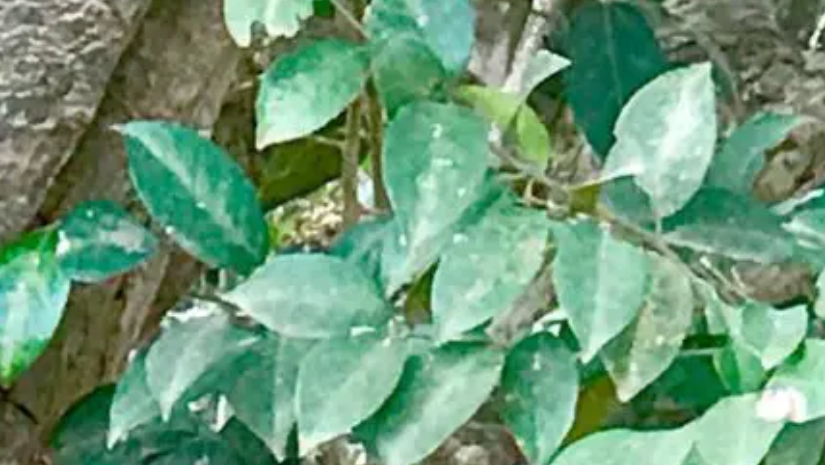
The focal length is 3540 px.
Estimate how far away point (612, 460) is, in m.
0.931
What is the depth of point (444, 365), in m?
0.986
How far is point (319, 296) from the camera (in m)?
0.991
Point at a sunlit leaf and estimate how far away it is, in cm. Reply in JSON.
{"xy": [313, 298], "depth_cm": 99.1}
